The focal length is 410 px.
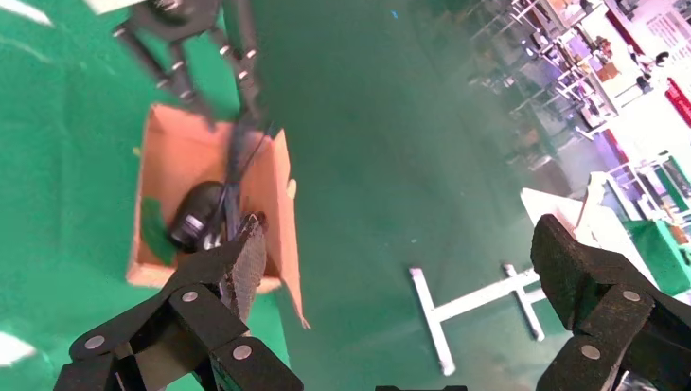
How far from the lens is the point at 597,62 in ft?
18.384

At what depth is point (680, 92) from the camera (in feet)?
17.186

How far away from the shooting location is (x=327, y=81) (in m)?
2.162

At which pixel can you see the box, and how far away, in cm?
(168,149), 60.4 cm

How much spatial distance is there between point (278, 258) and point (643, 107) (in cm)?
651.5

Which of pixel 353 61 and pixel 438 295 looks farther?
pixel 353 61

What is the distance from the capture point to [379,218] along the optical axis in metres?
1.896

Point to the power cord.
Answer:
(240, 167)

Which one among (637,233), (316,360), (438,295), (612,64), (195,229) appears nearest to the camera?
(195,229)

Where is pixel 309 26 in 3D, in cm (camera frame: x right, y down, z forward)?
(-19.9, -93.2, 230.5)

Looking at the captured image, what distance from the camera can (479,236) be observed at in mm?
2405

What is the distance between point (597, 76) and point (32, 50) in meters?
6.587

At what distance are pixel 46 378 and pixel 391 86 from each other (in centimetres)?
243.1

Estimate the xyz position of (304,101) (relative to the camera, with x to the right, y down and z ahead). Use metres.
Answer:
(-0.191, -0.439, 1.955)

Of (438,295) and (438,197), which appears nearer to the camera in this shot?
(438,295)

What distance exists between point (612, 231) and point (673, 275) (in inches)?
92.05

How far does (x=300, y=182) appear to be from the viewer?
5.558 feet

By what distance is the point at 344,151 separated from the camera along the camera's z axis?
1977 mm

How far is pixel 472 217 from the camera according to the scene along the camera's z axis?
245.9 cm
